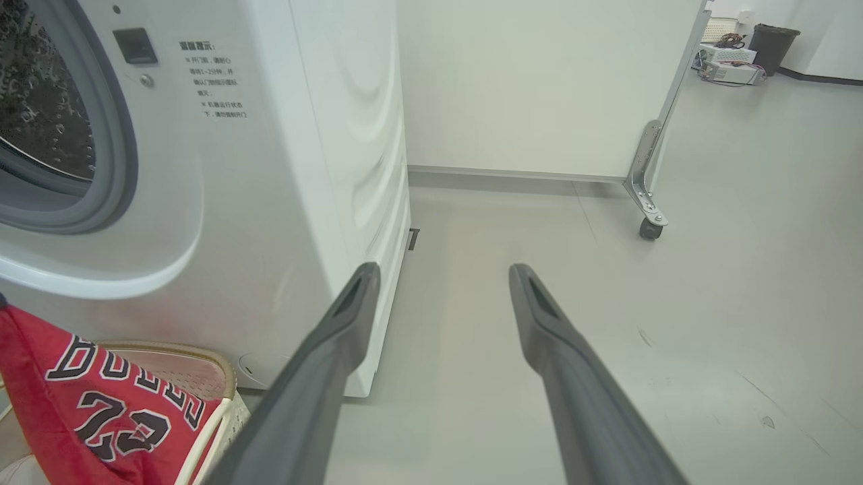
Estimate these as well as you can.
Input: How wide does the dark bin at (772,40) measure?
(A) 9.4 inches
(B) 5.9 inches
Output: (A) 9.4 inches
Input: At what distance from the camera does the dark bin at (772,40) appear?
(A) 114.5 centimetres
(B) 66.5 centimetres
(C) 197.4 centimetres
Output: (C) 197.4 centimetres
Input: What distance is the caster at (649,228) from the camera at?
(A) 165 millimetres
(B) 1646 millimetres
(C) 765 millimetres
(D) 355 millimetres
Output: (C) 765 millimetres
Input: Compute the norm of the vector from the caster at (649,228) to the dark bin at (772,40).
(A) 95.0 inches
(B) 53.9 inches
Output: (A) 95.0 inches
